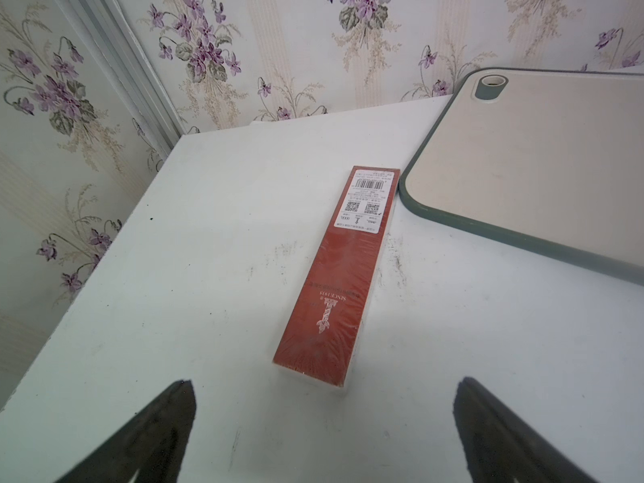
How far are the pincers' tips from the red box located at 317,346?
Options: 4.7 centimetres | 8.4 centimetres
8.4 centimetres
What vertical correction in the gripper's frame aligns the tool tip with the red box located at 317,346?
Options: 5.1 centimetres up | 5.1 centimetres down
5.1 centimetres down
